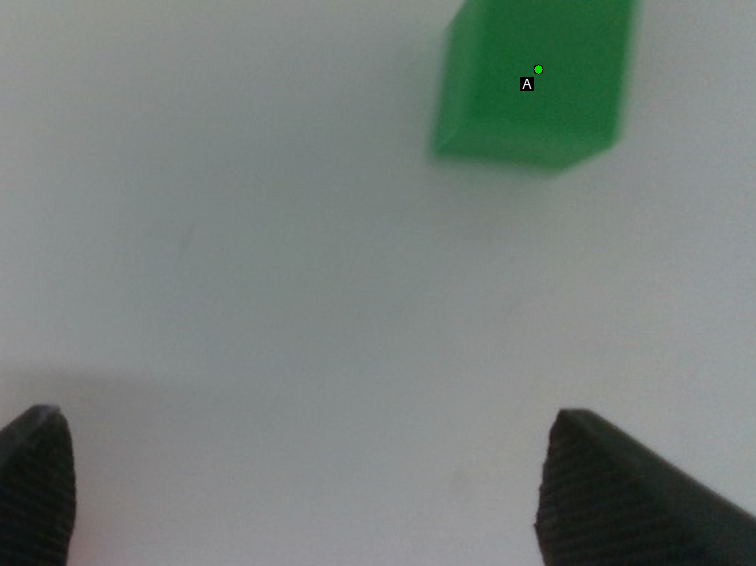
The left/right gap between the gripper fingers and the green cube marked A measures 7.9 cm right.
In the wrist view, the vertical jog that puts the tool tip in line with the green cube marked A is 4.1 cm up.
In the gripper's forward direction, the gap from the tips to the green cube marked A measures 15.2 cm.
